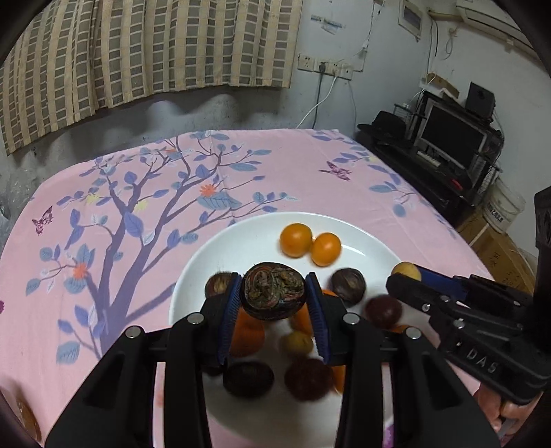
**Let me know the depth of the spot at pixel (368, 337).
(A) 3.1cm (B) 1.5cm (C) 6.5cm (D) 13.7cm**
C

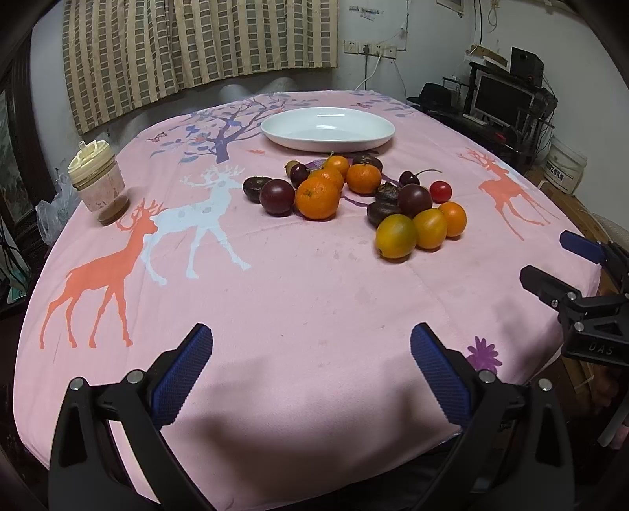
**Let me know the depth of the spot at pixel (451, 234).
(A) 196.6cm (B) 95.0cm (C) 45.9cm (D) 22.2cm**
D

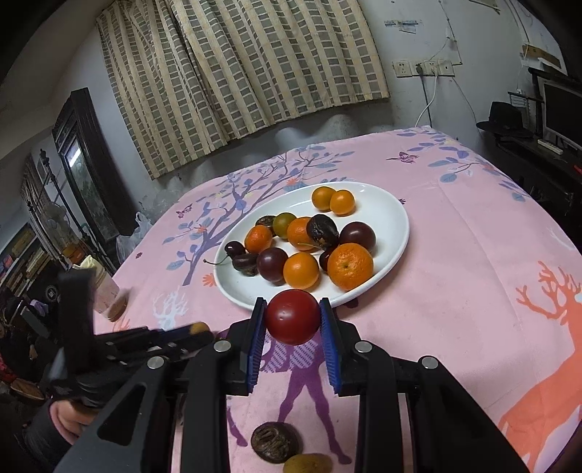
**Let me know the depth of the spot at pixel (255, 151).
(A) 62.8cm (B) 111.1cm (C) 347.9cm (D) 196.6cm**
B

